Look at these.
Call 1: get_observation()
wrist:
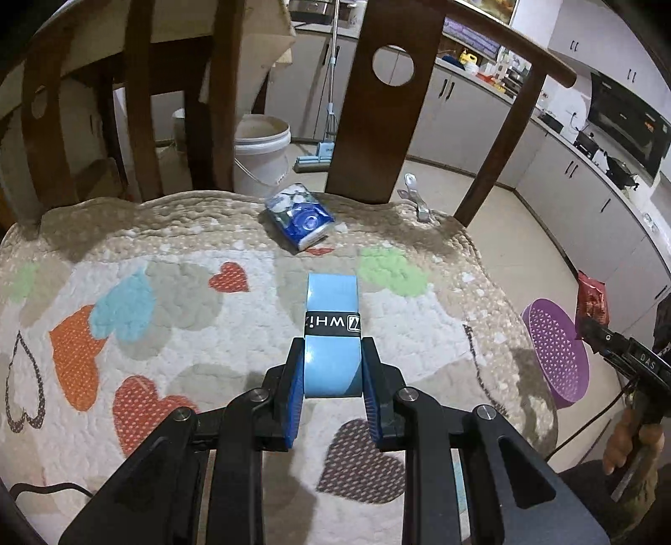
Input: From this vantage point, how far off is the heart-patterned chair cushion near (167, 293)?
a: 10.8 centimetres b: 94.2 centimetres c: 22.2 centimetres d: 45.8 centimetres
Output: c
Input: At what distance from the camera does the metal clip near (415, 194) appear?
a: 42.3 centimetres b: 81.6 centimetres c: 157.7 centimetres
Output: a
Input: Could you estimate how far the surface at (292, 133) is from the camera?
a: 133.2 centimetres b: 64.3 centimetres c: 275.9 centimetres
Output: a
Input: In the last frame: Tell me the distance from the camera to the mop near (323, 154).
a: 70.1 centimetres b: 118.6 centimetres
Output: b
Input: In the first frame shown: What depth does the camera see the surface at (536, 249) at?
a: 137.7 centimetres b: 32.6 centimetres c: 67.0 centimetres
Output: a
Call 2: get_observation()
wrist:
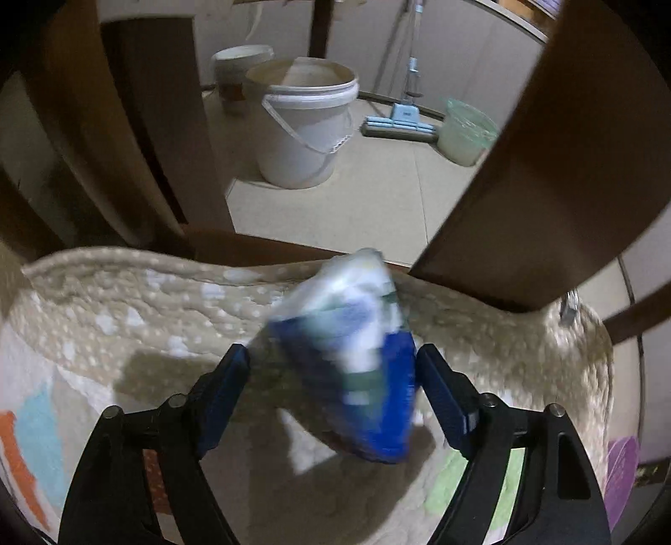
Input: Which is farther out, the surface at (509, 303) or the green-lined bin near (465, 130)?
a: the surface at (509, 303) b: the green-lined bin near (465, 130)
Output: b
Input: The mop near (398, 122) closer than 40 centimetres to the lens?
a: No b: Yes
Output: a
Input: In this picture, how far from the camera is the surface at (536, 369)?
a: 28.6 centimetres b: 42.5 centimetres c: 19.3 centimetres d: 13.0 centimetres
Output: d
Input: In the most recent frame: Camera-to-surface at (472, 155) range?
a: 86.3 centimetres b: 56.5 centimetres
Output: a
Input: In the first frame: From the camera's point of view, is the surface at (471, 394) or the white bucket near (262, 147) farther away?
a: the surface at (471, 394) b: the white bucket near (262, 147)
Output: b
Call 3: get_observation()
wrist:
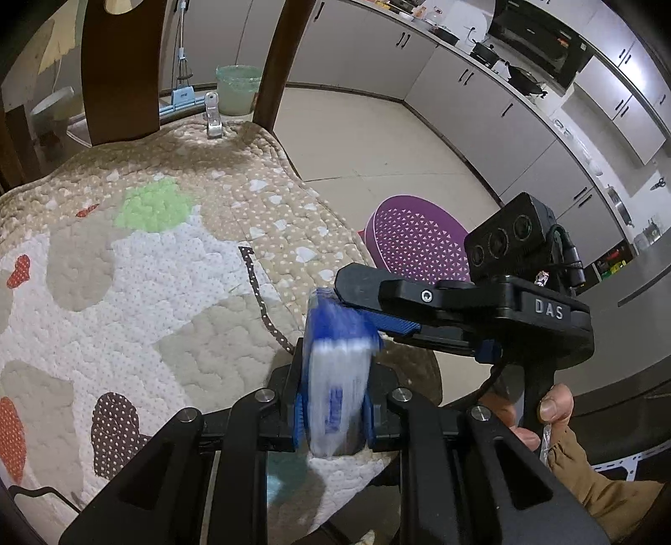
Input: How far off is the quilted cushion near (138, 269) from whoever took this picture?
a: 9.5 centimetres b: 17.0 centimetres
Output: b
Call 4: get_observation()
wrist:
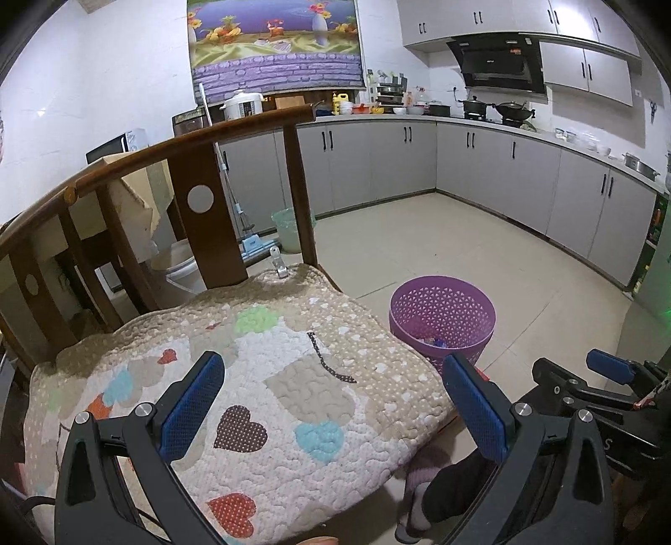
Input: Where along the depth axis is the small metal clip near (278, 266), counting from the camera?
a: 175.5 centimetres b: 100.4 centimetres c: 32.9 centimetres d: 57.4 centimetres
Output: d
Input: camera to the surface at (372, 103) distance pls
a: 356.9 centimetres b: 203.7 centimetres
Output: b
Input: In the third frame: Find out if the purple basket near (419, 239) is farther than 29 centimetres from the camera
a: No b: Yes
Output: b
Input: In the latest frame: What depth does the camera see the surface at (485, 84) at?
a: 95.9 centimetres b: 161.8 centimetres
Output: b
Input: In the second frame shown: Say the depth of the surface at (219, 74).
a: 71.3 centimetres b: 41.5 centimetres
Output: a
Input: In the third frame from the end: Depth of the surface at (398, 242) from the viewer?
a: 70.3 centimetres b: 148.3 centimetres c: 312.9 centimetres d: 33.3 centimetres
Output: a
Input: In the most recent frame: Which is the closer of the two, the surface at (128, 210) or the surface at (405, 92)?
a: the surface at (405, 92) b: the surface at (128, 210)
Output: b
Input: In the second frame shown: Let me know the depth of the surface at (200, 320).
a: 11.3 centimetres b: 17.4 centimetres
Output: a
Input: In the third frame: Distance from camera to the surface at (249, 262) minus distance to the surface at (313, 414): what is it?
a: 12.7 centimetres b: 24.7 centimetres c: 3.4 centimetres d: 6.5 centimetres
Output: a
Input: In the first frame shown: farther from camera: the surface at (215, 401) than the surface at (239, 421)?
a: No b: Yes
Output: b
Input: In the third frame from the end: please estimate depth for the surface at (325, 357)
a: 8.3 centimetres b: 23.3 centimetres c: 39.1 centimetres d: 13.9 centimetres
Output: a
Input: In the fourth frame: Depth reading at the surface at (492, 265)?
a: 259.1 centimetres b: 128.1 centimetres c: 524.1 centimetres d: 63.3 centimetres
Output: b
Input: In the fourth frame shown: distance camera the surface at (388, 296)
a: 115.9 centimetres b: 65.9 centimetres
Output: a
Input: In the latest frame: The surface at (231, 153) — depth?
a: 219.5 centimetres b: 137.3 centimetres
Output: b
